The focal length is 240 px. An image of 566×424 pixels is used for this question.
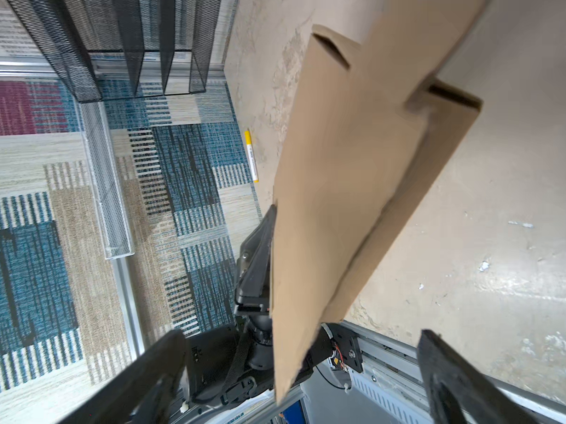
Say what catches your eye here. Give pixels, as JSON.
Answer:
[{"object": "paper box", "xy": [339, 183]}]

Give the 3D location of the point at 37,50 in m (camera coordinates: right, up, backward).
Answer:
(-0.602, 0.371, -0.631)

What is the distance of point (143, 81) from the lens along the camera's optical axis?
0.76m

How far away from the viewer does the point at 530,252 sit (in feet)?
0.59

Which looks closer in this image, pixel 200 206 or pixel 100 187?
pixel 100 187

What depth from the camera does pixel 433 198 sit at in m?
0.24

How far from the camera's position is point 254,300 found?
0.762ft

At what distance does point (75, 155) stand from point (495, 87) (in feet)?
2.88

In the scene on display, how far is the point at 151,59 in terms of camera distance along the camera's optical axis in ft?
2.35

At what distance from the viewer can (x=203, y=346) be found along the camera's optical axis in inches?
10.25

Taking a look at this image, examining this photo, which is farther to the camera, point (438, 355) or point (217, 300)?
point (217, 300)

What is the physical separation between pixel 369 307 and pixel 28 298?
2.524ft

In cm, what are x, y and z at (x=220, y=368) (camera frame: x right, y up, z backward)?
(-6.5, -15.6, -26.1)

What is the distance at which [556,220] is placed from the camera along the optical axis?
16.2 centimetres

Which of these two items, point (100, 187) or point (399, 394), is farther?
point (100, 187)

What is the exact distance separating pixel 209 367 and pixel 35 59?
0.85m

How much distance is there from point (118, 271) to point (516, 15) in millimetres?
823

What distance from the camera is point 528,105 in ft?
0.53
